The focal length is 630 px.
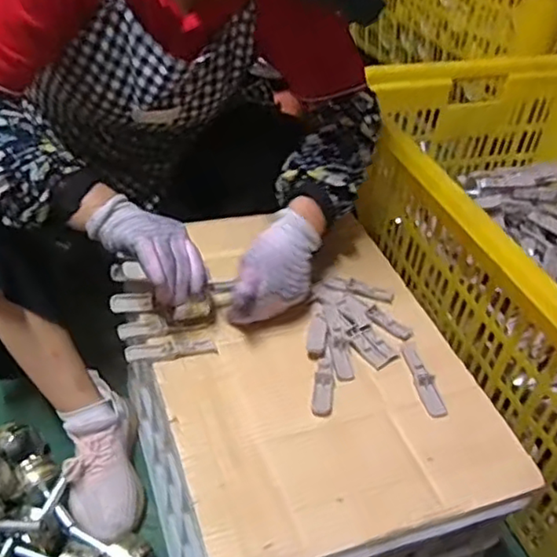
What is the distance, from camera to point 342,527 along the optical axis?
0.564 metres

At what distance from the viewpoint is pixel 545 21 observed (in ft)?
4.691

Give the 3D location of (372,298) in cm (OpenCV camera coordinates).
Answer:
(12.0, 2.8, 79.7)

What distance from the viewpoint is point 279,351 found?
724 millimetres

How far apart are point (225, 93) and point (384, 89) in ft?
1.355

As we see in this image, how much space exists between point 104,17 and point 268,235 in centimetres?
30.9

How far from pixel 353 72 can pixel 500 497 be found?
1.845 feet

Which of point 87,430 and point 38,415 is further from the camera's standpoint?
point 38,415

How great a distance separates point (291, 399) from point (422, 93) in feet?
2.441

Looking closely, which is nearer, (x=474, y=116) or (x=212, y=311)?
(x=212, y=311)

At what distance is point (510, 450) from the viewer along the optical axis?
0.647 metres

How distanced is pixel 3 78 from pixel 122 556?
57.1 centimetres

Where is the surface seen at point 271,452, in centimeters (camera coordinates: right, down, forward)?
(-0.7, 17.5, 61.4)

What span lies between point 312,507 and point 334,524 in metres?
0.026

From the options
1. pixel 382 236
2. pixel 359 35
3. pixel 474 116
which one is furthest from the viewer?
pixel 359 35

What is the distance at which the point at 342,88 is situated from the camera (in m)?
0.864

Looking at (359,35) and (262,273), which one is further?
(359,35)

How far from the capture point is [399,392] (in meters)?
0.690

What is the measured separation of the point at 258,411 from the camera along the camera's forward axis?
2.145ft

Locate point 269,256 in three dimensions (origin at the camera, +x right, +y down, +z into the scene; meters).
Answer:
(-0.010, -0.023, 0.702)

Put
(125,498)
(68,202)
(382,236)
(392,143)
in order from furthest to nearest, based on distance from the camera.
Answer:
1. (382,236)
2. (392,143)
3. (125,498)
4. (68,202)

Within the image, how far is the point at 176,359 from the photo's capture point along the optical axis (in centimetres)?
69.8

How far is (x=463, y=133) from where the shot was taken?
1.302m
